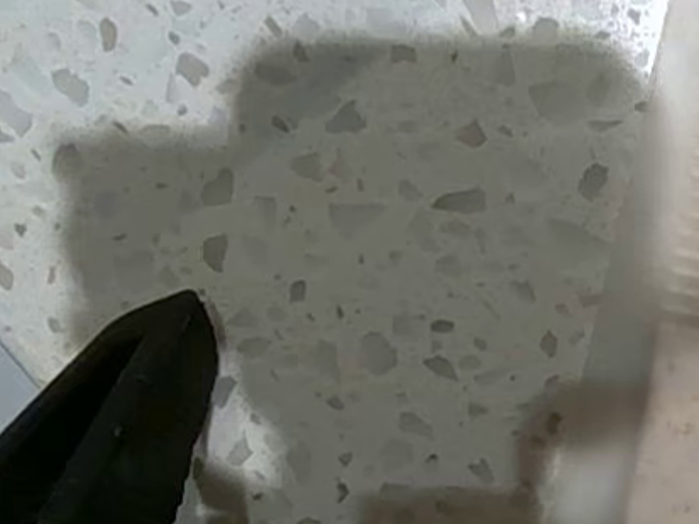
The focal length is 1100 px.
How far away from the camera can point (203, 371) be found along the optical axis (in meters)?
0.12

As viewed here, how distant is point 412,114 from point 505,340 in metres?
0.03

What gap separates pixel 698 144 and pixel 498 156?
0.02m

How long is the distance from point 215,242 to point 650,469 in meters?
0.06

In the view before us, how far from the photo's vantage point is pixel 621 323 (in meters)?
0.12

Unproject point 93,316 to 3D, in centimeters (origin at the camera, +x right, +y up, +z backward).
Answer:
(-2.9, -0.7, -13.4)

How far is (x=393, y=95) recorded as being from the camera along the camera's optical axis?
124 mm

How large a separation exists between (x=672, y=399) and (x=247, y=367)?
0.05m

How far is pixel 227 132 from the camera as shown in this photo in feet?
0.42

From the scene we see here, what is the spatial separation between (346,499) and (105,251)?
0.04m

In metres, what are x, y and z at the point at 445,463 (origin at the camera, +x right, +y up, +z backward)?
(0.012, -0.024, -0.128)

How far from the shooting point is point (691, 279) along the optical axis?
119 millimetres

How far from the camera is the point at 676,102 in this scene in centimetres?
11.7

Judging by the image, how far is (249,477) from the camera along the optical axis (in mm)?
134

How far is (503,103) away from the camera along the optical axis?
0.12m

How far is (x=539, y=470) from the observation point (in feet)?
0.41

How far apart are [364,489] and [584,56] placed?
0.06 metres

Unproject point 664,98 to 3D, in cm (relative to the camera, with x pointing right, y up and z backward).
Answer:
(3.4, 1.8, -11.8)
